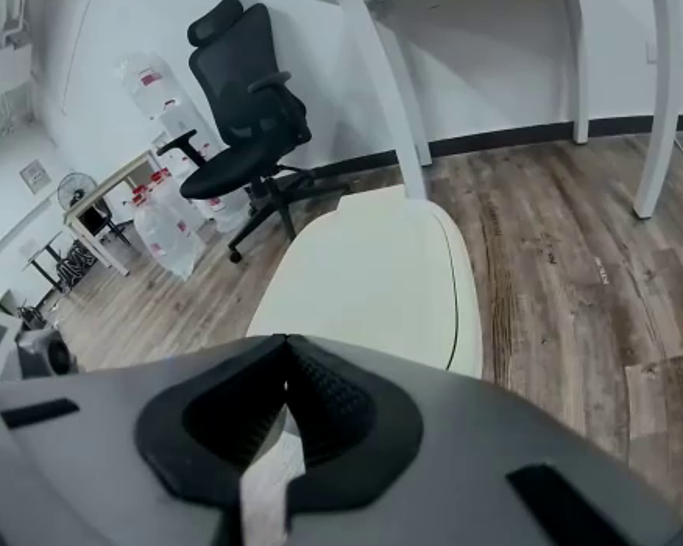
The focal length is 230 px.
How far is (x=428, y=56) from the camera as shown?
27.03 inches

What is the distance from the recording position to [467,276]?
206mm

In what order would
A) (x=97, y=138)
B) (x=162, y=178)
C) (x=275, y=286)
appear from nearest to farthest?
(x=275, y=286) → (x=162, y=178) → (x=97, y=138)

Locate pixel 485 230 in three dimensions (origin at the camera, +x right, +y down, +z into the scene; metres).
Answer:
(0.456, -0.116, 0.699)

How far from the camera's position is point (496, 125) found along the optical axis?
835mm

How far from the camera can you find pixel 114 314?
1.18 metres

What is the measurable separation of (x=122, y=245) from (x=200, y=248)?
2172 millimetres

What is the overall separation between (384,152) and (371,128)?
13.6 cm

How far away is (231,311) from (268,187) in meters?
0.54

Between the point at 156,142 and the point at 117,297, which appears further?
the point at 117,297

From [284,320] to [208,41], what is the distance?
133.1cm

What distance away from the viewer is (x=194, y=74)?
30.23 inches

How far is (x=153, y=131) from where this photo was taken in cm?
99.9

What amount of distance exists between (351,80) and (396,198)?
0.91m

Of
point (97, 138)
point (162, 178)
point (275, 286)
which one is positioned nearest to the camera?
point (275, 286)

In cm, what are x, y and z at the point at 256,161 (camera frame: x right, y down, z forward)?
(-26.3, -34.9, 64.9)

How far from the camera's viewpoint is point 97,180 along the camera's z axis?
2.28 meters

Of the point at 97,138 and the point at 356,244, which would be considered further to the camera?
the point at 97,138

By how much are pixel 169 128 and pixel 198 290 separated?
3.280ft

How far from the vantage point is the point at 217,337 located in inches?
31.31

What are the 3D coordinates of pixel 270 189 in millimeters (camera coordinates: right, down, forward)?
(-304, -360, 941)

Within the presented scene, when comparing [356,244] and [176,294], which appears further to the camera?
[176,294]

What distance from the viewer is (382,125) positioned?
3.223 ft
